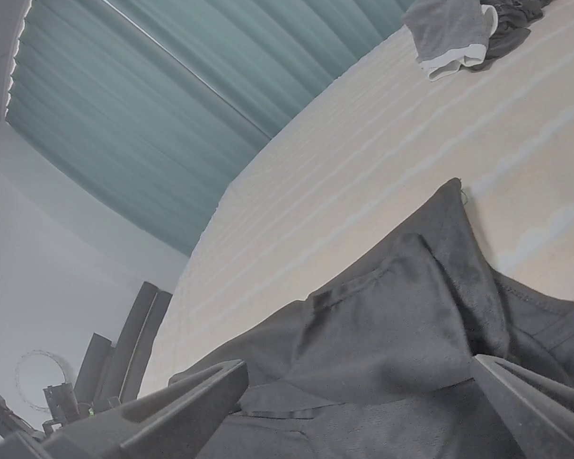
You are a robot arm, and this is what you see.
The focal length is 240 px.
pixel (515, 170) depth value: 14.4 centimetres
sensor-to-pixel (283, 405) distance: 20.6 centimetres
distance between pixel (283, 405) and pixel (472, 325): 18.7 centimetres
